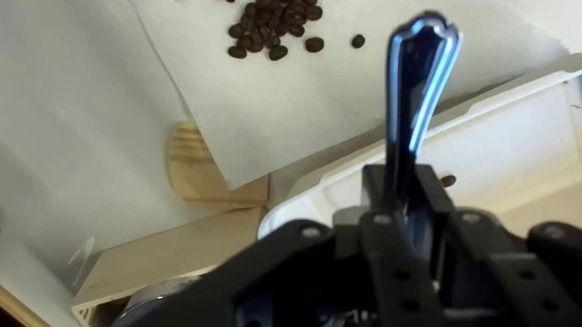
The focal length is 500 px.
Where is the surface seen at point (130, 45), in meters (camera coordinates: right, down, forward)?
(-0.102, -0.075, 0.320)

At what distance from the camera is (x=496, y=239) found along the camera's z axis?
0.12 metres

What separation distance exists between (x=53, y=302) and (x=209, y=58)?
0.25 meters

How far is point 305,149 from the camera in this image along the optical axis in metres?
0.34

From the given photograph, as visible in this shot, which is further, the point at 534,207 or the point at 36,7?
the point at 534,207

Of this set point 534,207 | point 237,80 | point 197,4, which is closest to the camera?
point 197,4

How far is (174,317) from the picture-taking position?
93 millimetres

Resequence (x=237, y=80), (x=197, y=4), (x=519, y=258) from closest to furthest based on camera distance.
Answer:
(x=519, y=258), (x=197, y=4), (x=237, y=80)

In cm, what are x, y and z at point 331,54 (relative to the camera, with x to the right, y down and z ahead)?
(2.6, -6.9, 31.5)

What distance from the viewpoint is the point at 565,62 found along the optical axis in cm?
27.4

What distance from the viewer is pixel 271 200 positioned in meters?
0.36

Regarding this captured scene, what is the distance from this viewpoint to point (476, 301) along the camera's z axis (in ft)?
0.35

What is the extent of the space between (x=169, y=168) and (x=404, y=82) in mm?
247

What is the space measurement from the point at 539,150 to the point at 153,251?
0.28 m

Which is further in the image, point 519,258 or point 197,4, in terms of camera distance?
point 197,4

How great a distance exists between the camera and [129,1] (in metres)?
0.31

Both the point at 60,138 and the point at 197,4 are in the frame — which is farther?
the point at 60,138

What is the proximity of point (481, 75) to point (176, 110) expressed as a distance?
7.87 inches

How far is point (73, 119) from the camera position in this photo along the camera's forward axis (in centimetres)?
34.6

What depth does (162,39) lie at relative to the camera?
0.32m

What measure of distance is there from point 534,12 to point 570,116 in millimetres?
74

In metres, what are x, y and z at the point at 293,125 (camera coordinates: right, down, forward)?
(0.002, -0.026, 0.337)

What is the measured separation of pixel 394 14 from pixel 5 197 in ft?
1.00
